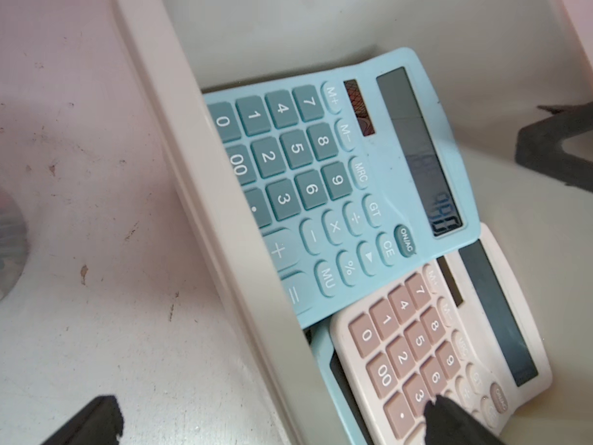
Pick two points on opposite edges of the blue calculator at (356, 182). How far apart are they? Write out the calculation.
True size ~ 11.7 cm
Edge pixels: (309, 73), (397, 277)
Apparent size = sqrt((397 - 309)**2 + (277 - 73)**2) = 222 px
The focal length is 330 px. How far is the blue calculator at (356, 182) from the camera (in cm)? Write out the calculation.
Distance from the camera = focal length * true size / apparent size = 330 * 11.7 / 222 = 17.4 cm
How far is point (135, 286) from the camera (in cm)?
20.6
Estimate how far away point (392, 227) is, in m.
0.185
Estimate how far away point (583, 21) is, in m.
0.490
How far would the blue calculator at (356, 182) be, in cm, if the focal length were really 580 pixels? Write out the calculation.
Distance from the camera = focal length * true size / apparent size = 580 * 11.7 / 222 = 30.6 cm
